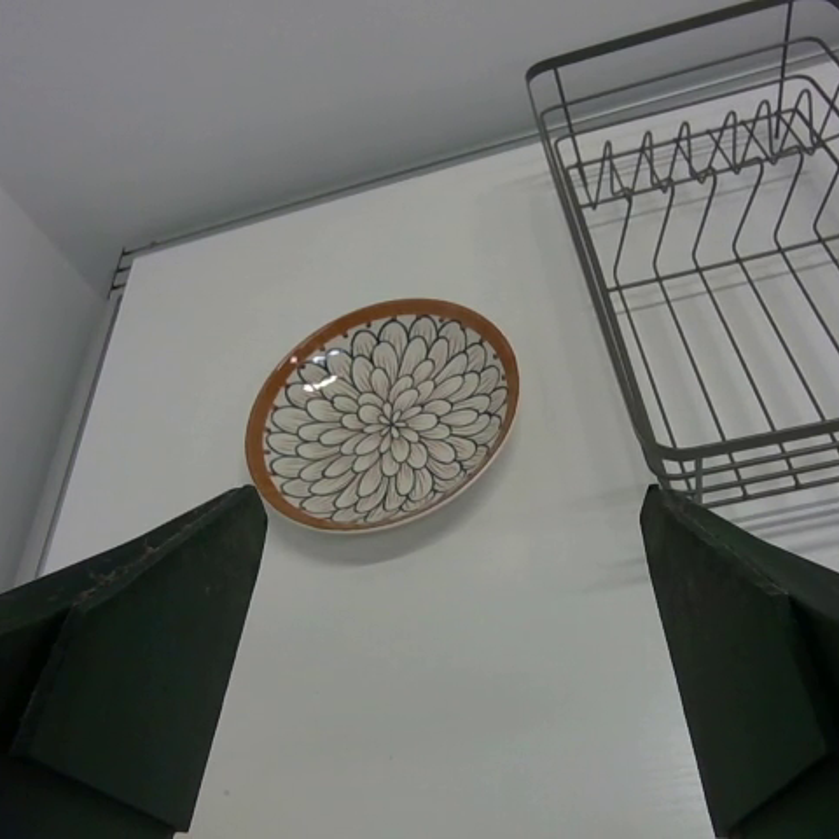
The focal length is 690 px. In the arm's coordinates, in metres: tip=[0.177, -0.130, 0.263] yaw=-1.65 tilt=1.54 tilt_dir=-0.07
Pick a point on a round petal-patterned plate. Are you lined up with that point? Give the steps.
Round petal-patterned plate: at (390, 409)
Where the gripper would land if it went straight down: (561, 766)
Offset right in the picture ≈ -0.109 m
Offset up in the picture ≈ 0.251 m
Picture right, in the arm's axes = (cos(yaw), sin(yaw)) = (cos(-1.65), sin(-1.65)) = (-0.079, -0.997)
Picture up, in the arm's axes = (-sin(yaw), cos(yaw)) = (0.997, -0.079)
Move = offset right * picture right + offset up * picture up = -0.109 * (-0.079, -0.997) + 0.251 * (0.997, -0.079) = (0.259, 0.089) m
Target = tip + move = (0.177, -0.130) + (0.259, 0.089) = (0.436, -0.041) m
Distance to move = sqrt(0.259^2 + 0.089^2) = 0.274 m
Lined up (within 0.02 m)? 0.274 >= 0.02, so no
